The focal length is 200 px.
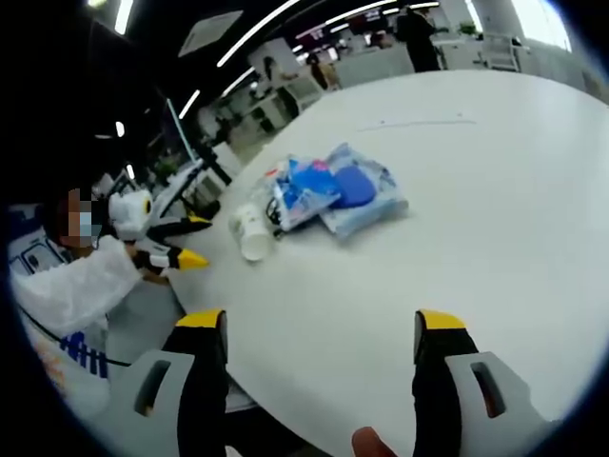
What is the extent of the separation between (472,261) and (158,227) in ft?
1.520

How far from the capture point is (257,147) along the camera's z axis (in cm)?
375.5

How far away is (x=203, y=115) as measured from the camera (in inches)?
149.62

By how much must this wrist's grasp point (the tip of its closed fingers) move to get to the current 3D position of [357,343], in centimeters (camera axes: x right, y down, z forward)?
(3.0, 6.4, 4.4)

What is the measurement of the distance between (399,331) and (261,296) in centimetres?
19.3

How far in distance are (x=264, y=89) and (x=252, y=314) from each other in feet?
15.190

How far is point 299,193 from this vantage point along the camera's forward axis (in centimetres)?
31.2

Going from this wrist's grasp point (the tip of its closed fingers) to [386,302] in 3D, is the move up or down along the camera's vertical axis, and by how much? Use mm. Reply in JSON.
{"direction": "down", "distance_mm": 26}

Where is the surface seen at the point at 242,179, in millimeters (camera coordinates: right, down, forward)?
(-249, -147, 646)

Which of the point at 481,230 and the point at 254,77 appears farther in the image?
the point at 254,77

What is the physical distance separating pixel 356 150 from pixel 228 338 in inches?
16.66

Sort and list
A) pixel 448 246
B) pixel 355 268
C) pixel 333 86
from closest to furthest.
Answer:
pixel 448 246, pixel 355 268, pixel 333 86

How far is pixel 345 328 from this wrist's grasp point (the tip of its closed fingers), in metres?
0.084

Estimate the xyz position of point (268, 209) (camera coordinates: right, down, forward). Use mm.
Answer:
(-91, -25, 388)

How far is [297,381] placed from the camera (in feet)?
0.544

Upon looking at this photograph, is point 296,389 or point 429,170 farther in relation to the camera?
point 429,170

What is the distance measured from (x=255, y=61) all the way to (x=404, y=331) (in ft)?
16.867

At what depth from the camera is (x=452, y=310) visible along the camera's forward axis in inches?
5.66

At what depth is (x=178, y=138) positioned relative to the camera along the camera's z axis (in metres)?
0.499

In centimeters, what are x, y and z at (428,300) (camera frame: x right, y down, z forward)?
(11.0, 7.6, 16.4)

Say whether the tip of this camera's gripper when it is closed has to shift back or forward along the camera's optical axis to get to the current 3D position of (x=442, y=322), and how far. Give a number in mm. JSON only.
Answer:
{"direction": "back", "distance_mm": 50}

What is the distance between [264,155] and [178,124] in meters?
0.338

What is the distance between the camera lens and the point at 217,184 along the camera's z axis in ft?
6.185

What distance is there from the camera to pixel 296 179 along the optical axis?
1.107 feet

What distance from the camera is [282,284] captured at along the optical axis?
26.9cm

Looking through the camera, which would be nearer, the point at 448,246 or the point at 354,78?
the point at 448,246

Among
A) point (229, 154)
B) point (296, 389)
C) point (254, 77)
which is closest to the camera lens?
point (296, 389)
